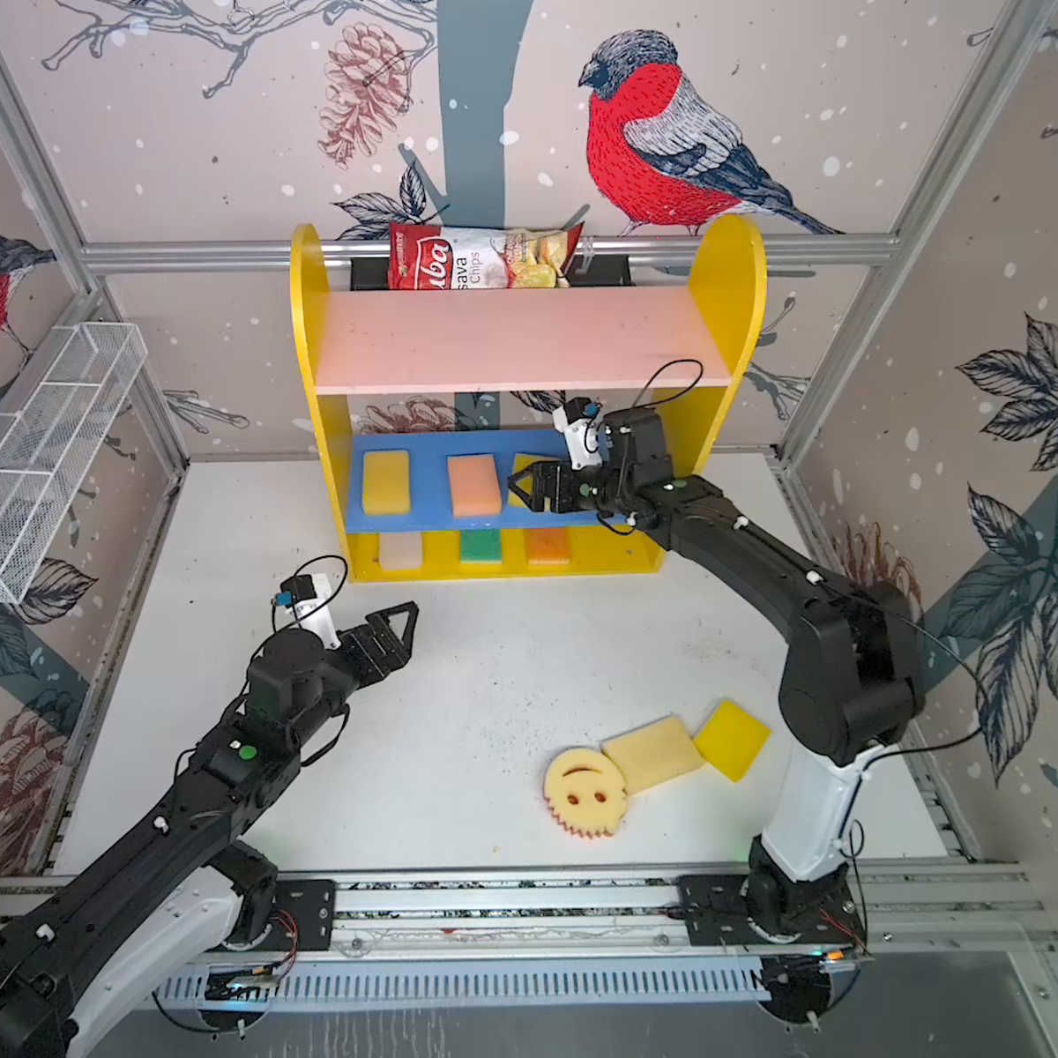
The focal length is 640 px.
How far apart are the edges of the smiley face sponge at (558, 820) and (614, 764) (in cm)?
10.2
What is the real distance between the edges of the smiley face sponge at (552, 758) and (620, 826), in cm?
11.1
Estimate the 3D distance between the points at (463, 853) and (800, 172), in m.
1.015
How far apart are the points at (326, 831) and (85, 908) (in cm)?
40.0
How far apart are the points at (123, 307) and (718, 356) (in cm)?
89.7
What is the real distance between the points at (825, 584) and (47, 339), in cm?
98.5
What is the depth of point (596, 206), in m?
0.928
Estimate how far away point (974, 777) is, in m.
0.846
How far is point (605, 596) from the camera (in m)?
1.032
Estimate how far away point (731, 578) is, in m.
0.606
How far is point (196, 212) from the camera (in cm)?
91.8
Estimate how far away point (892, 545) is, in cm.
98.8
